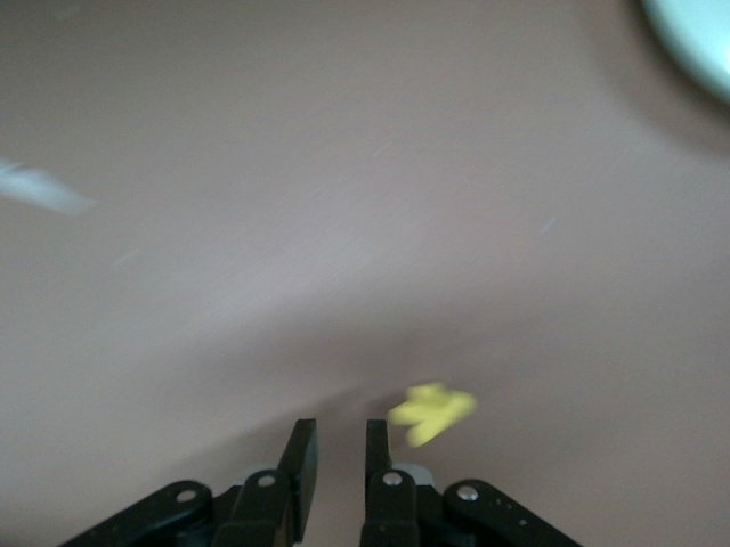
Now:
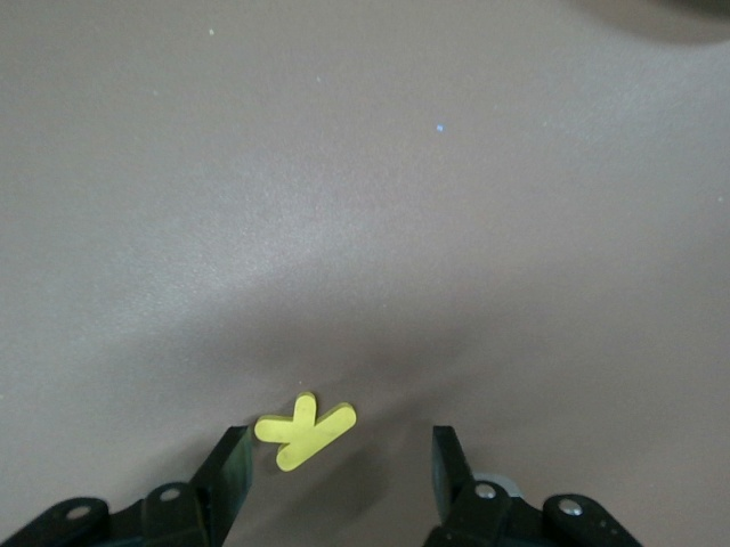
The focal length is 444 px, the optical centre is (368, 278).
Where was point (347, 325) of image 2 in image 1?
[471, 375]
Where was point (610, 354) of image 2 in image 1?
[673, 408]
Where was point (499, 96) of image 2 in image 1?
[593, 200]
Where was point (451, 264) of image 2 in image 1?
[551, 332]
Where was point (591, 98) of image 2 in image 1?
[666, 203]
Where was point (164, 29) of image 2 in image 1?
[347, 147]
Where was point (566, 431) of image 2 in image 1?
[635, 467]
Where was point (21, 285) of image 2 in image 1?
[240, 335]
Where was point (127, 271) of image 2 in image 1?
[314, 328]
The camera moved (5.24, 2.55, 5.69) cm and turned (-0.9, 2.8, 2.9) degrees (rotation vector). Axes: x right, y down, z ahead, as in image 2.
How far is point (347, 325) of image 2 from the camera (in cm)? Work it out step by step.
Match in image 1: (471, 375)
Lens distortion: small
Corrected for the turn = (471, 375) rotated by (0.9, -2.8, -2.9) degrees = (453, 362)
Shift in x = 453 - 347 = 106 px
Pixels from centre = 453 - 368 = 85 px
Depth = (focal length * move right - pixels from centre * move ahead) / shift = (444 * 5.24 - 85 * 5.69) / 106 = (2326.56 - 483.65) / 106 = 1842.91 / 106 = 17.4 cm
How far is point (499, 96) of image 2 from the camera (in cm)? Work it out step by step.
Match in image 1: (593, 200)
Lens distortion: small
Corrected for the turn = (593, 200) rotated by (0.9, -2.8, -2.9) degrees = (563, 184)
Shift in y = 184 - 96 = 88 px
Pixels from centre = 184 - 278 = -94 px
Depth = (focal length * move down - pixels from centre * move ahead) / shift = (444 * 2.55 - (-94) * 5.69) / 88 = (1132.2 - (-534.86)) / 88 = 1667.06 / 88 = 18.9 cm
